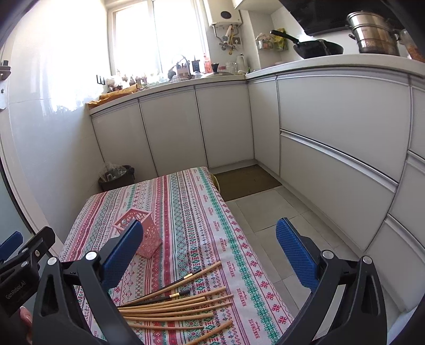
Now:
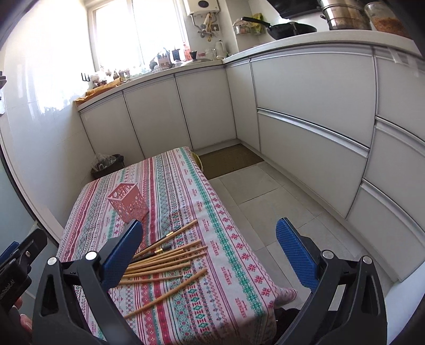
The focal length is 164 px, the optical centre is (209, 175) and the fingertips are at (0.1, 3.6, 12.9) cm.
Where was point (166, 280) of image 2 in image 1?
[184, 330]
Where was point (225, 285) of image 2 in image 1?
[252, 339]
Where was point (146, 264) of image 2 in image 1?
[159, 310]
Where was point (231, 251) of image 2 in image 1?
[261, 302]
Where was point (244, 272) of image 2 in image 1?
[274, 325]
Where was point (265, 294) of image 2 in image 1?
out of view
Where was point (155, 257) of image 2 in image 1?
[170, 303]
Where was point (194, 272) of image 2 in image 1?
[217, 324]
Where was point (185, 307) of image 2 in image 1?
out of view
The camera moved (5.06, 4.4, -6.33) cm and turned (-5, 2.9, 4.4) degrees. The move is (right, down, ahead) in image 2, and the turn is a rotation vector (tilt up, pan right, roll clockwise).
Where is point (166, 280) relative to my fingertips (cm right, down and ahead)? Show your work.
Match in image 1: (184, 330)
Lens distortion: too large to triangulate
Estimated depth ~ 26.6 cm
Right of the camera ~ -8.5 cm
Down from the camera ~ 20.5 cm
Offset = (right, down, depth) - fingertips = (-8.5, 20.5, 26.6) - (0.1, 3.6, 12.9) = (-8.6, 16.9, 13.7) cm
If I closed now, would that point be between the fingertips? no
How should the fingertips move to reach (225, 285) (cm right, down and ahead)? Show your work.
Match in image 1: (252, 339)
Lens distortion: too large to triangulate
Estimated depth ~ 23.9 cm
Right of the camera ~ 2.7 cm
Down from the camera ~ 19.3 cm
Offset = (right, down, depth) - fingertips = (2.7, 19.3, 23.9) - (0.1, 3.6, 12.9) = (2.6, 15.7, 11.0) cm
If I closed now, would that point be between the fingertips? no
